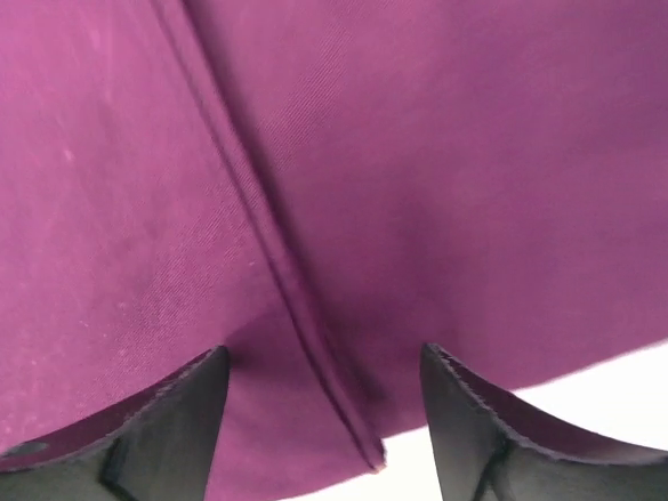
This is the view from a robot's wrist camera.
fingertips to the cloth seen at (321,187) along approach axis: 1.4 inches
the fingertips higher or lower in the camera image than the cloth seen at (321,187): lower
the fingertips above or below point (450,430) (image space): above
